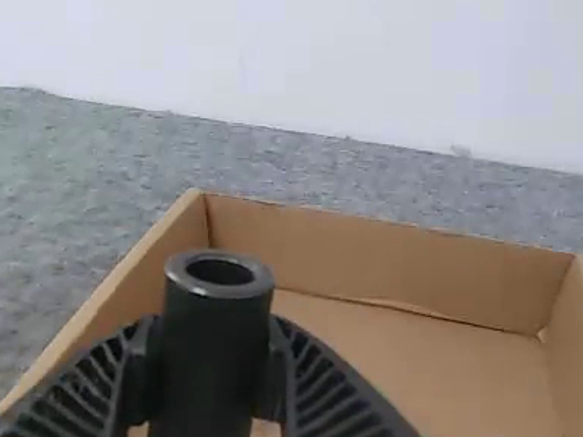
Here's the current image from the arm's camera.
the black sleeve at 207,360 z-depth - 108 millimetres
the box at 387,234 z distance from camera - 268 millimetres
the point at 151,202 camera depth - 336 millimetres
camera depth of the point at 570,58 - 373 millimetres
